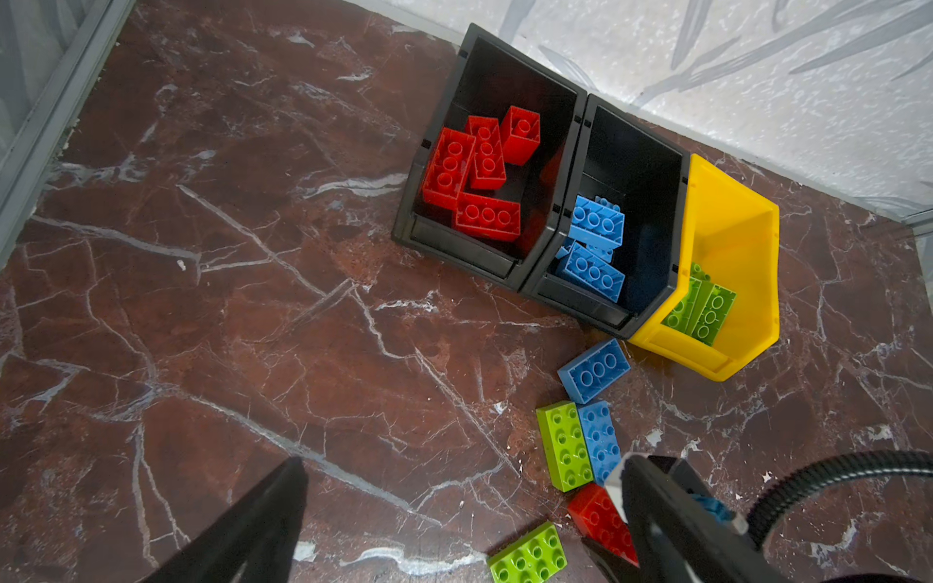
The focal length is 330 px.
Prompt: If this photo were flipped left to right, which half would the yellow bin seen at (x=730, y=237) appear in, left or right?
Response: Left

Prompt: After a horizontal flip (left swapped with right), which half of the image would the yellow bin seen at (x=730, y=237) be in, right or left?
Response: Left

